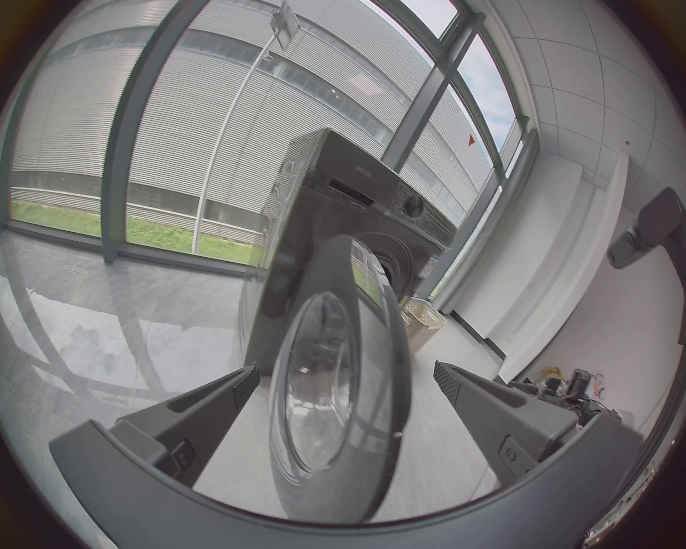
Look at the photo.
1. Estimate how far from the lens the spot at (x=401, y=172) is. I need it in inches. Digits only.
46.8
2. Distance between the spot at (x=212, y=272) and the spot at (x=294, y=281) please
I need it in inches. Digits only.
34.6
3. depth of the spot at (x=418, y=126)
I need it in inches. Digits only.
36.5
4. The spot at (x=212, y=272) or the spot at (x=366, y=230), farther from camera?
spot at (x=212, y=272)
